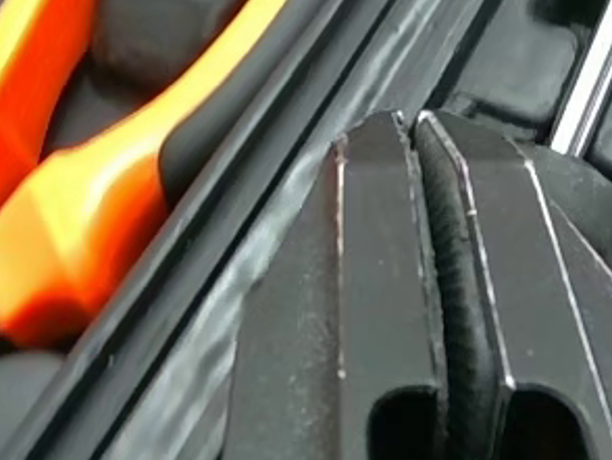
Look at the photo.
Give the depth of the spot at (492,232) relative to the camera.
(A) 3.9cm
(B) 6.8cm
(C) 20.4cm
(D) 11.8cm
B
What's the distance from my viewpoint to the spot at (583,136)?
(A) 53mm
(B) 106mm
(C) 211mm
B
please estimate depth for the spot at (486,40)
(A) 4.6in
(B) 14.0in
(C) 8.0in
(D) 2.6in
A
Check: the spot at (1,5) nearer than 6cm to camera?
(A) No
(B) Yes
A
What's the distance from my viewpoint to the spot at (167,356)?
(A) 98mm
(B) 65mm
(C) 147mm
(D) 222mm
A
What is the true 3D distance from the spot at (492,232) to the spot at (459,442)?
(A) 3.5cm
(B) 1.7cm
B
